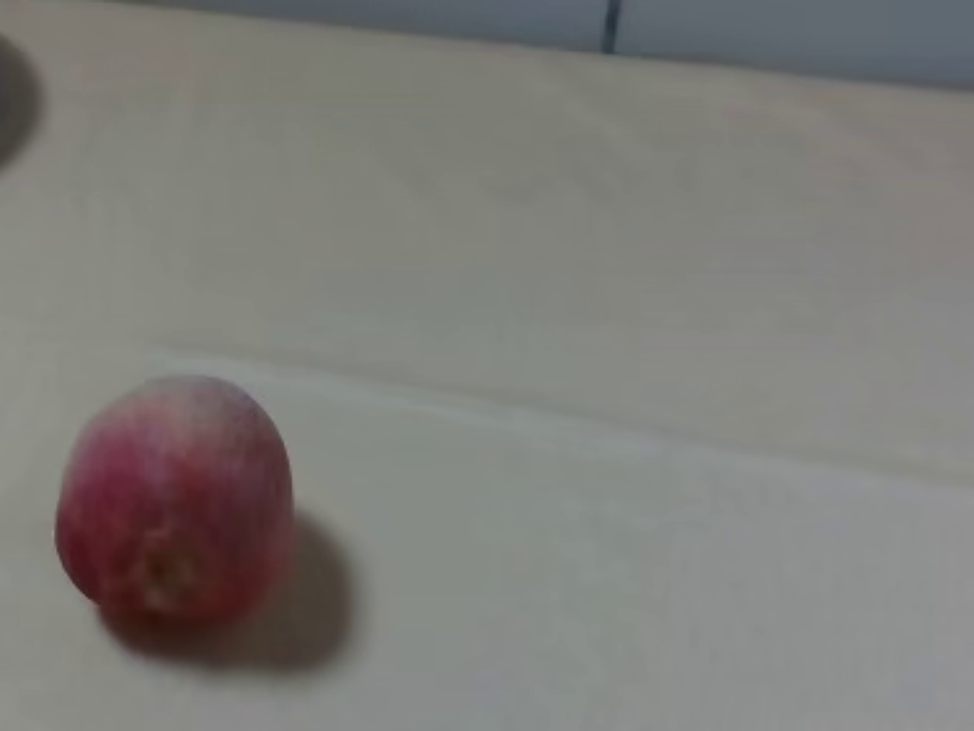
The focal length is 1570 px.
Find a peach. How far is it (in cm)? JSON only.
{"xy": [174, 507], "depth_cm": 42.6}
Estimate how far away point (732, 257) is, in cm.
58.3
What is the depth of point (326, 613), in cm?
47.1
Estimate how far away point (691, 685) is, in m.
0.456
